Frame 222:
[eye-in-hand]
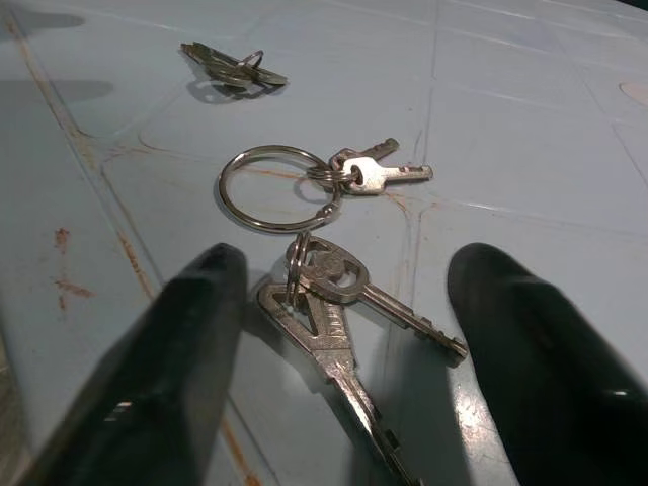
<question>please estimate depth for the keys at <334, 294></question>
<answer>11.1 cm</answer>
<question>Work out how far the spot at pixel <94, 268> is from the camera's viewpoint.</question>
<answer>10.8 cm</answer>
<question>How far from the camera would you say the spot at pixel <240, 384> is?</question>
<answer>9.3 cm</answer>
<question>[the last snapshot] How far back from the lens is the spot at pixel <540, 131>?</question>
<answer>21.2 cm</answer>
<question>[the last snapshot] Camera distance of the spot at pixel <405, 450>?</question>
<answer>9.0 cm</answer>
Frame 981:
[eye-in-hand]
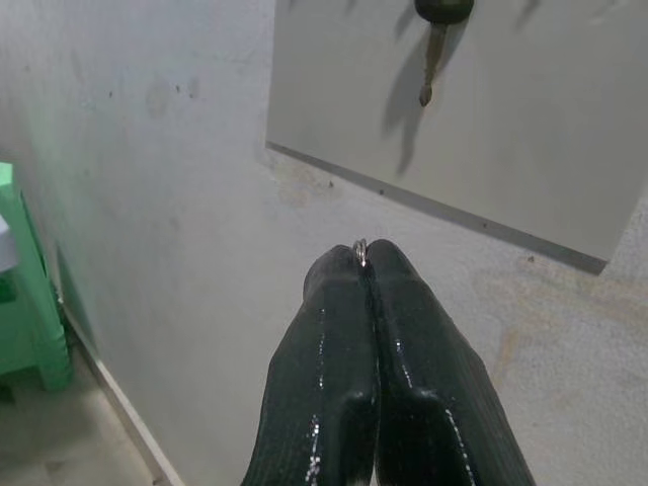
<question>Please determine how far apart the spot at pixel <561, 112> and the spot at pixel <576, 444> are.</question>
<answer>19.3 cm</answer>
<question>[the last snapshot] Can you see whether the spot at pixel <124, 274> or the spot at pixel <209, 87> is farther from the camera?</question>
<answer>The spot at pixel <124, 274></answer>
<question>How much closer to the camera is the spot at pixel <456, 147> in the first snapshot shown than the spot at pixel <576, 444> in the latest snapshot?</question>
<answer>6.2 cm</answer>
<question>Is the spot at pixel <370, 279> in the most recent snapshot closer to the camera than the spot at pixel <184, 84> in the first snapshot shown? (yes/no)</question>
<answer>Yes</answer>
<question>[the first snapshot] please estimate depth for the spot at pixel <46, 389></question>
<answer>8.5 cm</answer>
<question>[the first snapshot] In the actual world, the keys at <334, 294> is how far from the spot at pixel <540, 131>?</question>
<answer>16.3 cm</answer>
